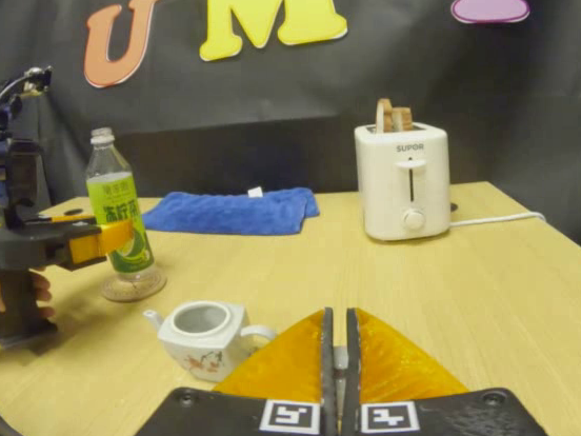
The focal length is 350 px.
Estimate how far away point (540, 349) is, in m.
0.214
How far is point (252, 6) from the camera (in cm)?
67.8
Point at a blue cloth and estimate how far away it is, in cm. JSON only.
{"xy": [195, 214], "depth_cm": 62.3}
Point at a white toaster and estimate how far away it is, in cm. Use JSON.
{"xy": [400, 156], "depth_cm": 45.4}
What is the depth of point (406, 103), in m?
0.667
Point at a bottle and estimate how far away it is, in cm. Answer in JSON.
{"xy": [111, 184], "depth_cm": 32.3}
